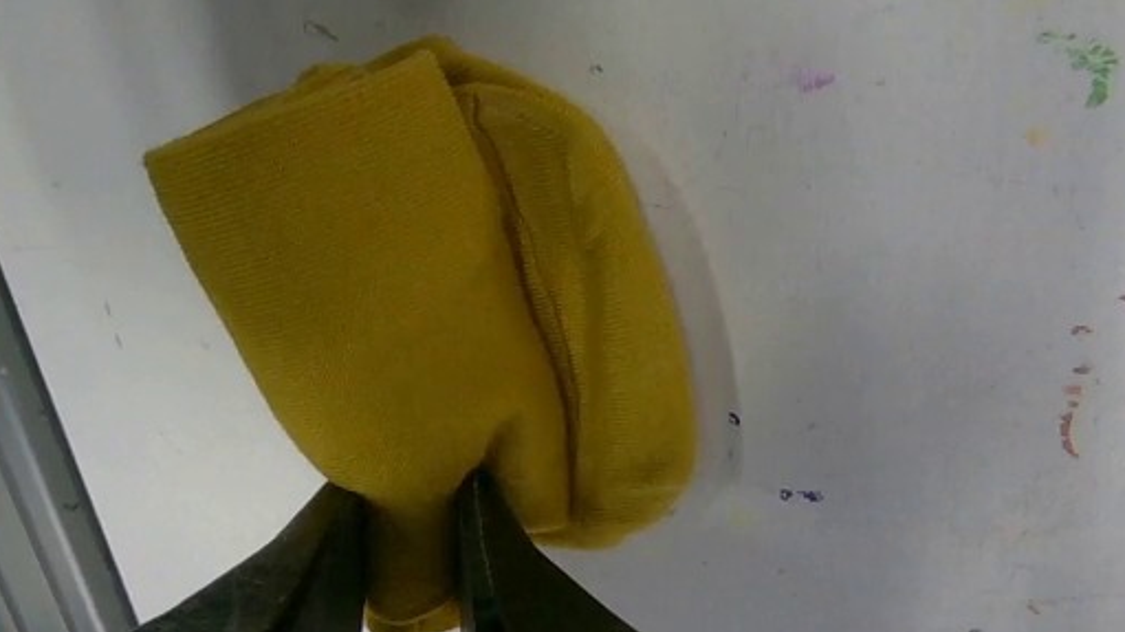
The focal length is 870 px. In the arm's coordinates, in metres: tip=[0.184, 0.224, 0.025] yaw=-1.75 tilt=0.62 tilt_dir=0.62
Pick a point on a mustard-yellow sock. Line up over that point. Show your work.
Mustard-yellow sock: pixel (414, 236)
Going straight down, the gripper lands at: (462, 439)
Gap right in the picture ~ 0.006 m, ignoring height (the point only appears left of the landing spot because of the viewpoint)
Gap up in the picture ~ 0.048 m
Picture right, in the arm's axes = (cos(yaw), sin(yaw)) = (cos(-1.75), sin(-1.75)) = (-0.178, -0.984)
Picture up, in the arm's axes = (-sin(yaw), cos(yaw)) = (0.984, -0.178)
Move = gap right * picture right + gap up * picture up = 0.006 * (-0.178, -0.984) + 0.048 * (0.984, -0.178) = (0.046, -0.014) m
Target = tip + move = (0.184, 0.224) + (0.046, -0.014) = (0.230, 0.210) m
Distance to move = sqrt(0.046**2 + (-0.014)**2) = 0.048 m
Lined up to begin with (within 0.02 m)? 0.048 >= 0.02, so no
